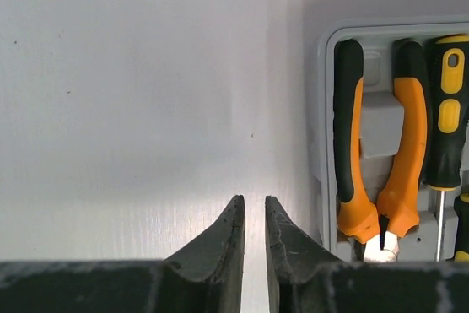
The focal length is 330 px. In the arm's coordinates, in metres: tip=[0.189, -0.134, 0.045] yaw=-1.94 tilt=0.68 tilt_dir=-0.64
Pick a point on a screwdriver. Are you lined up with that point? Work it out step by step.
Screwdriver: at (452, 67)
Spot straight below the gripper: (240, 183)
Offset right in the picture ≈ 0.109 m
Offset up in the picture ≈ 0.062 m
Picture right, in the arm's axes = (cos(yaw), sin(yaw)) = (cos(-1.94), sin(-1.94)) = (-0.361, -0.933)
Picture up, in the arm's axes = (-sin(yaw), cos(yaw)) = (0.933, -0.361)
Move = offset right * picture right + offset up * picture up = 0.109 * (-0.361, -0.933) + 0.062 * (0.933, -0.361) = (0.018, -0.124) m
Goal = tip + move = (0.189, -0.134) + (0.018, -0.124) = (0.207, -0.258) m
Distance to move = sqrt(0.018^2 + (-0.124)^2) = 0.125 m
Lined up (within 0.02 m)? 0.125 >= 0.02, so no
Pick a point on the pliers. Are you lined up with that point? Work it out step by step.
Pliers: at (377, 226)
Spot straight below the gripper: (240, 183)
Offset right in the picture ≈ 0.074 m
Offset up in the picture ≈ -0.024 m
Picture right, in the arm's axes = (cos(yaw), sin(yaw)) = (cos(-1.94), sin(-1.94)) = (-0.361, -0.933)
Picture up, in the arm's axes = (-sin(yaw), cos(yaw)) = (0.933, -0.361)
Move = offset right * picture right + offset up * picture up = 0.074 * (-0.361, -0.933) + (-0.024) * (0.933, -0.361) = (-0.049, -0.060) m
Goal = tip + move = (0.189, -0.134) + (-0.049, -0.060) = (0.140, -0.194) m
Distance to move = sqrt((-0.049)^2 + (-0.060)^2) = 0.077 m
Lined up (within 0.02 m)? 0.077 >= 0.02, so no
